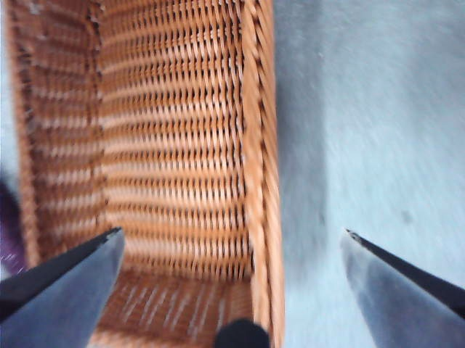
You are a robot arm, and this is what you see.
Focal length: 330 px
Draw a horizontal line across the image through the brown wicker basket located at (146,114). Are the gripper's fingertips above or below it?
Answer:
below
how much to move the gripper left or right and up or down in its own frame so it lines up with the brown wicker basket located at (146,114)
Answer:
left by 70 mm, up by 24 mm
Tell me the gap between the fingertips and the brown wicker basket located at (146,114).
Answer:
~154 mm
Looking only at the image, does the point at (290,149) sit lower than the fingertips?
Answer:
no
